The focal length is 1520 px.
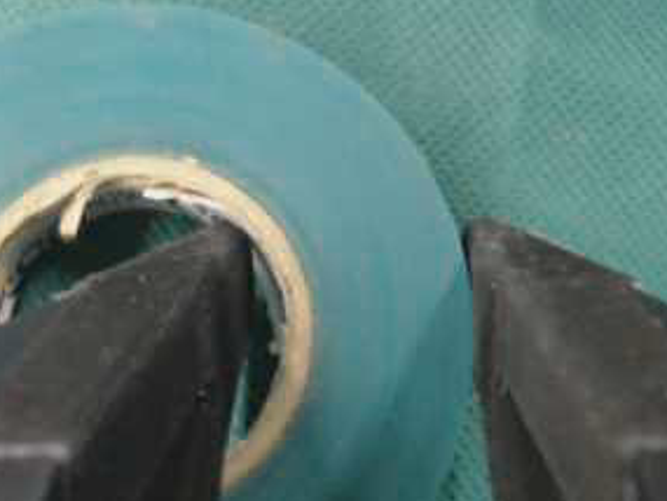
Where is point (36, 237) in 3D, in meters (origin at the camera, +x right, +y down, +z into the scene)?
(-0.028, -0.001, 0.144)

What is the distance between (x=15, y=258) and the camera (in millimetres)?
143

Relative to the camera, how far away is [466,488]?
0.17 meters

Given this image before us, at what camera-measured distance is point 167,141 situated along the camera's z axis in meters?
0.14

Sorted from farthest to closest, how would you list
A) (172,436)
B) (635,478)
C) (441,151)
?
(441,151) > (172,436) > (635,478)

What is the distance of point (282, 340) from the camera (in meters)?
0.14

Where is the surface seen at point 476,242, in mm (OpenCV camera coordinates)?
(14, -1, 145)

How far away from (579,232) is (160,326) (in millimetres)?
77

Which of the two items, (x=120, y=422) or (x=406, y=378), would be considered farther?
(x=406, y=378)

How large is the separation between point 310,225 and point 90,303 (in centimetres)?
3.2

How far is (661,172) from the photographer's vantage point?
0.598 ft

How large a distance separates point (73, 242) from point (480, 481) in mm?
56

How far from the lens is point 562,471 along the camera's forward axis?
111 mm

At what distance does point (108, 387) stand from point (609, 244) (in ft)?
0.30

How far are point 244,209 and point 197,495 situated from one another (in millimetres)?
26

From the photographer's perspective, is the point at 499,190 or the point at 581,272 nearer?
the point at 581,272

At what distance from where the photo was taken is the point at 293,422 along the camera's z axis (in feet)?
0.47

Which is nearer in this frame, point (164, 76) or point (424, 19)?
point (164, 76)

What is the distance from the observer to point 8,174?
143 mm

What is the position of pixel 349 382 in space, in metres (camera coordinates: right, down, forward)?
(0.002, 0.012, 0.144)

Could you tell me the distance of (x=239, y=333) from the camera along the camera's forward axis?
15.2cm

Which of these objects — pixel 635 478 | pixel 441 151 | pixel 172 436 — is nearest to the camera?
pixel 635 478
